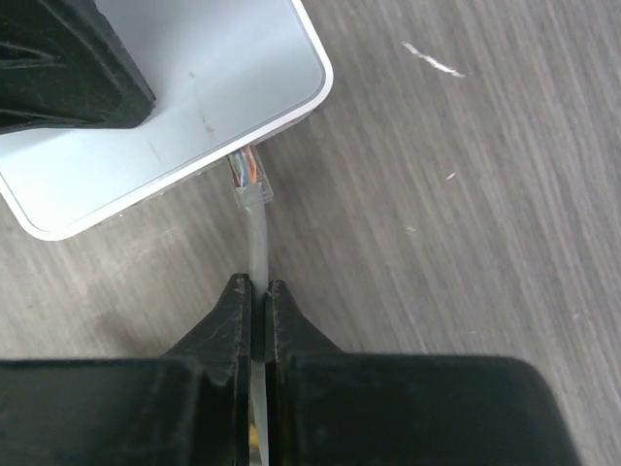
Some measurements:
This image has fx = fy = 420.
- Work out whether the surface at (429, 271) or the surface at (298, 49) is the more distant one.
- The surface at (429, 271) lies farther out.
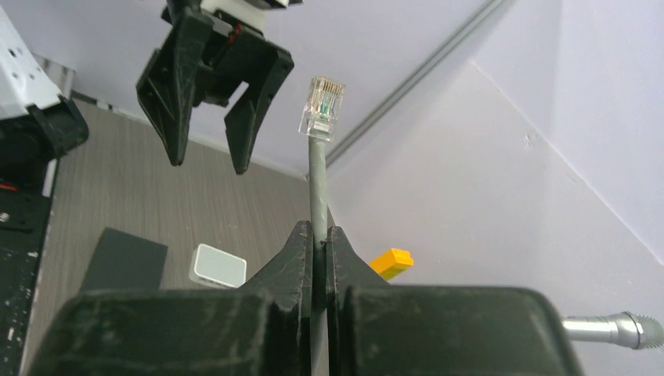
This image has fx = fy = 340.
- Work out whether the surface at (248, 320) or the surface at (286, 182) is the more distant one.
- The surface at (286, 182) lies farther out.
